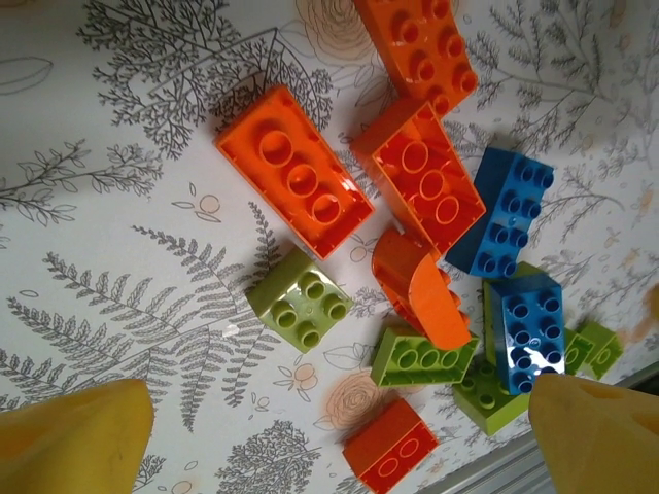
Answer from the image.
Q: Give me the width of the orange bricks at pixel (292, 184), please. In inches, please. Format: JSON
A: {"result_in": 1.2}
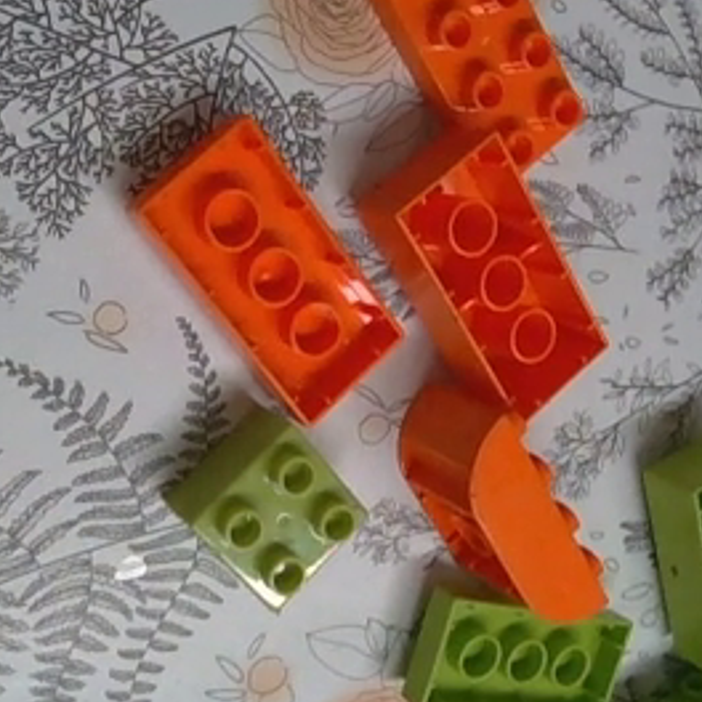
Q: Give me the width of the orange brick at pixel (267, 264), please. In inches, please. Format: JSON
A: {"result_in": 1.2}
